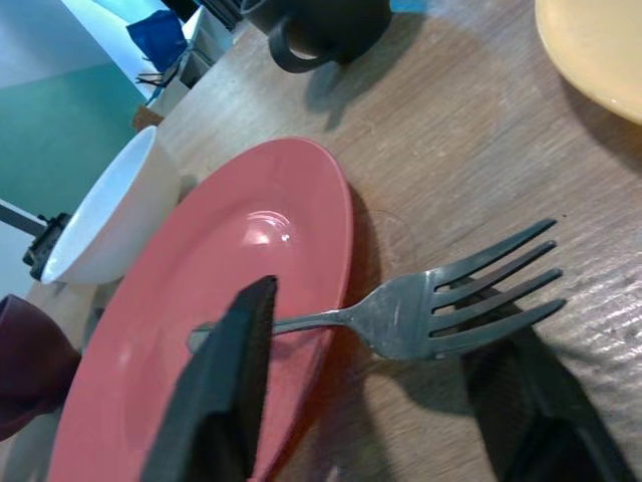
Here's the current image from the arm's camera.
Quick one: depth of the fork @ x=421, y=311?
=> around 9.6 cm
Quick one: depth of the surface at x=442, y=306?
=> around 9.3 cm
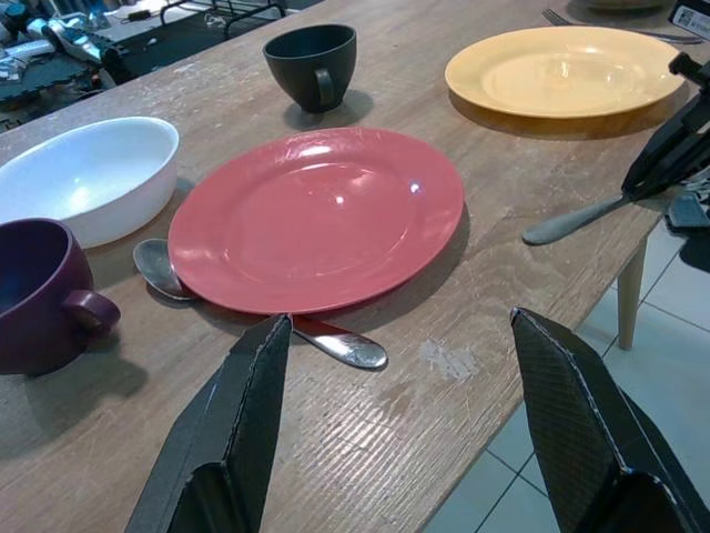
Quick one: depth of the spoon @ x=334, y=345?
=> around 25.4 cm
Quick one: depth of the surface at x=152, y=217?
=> around 36.3 cm
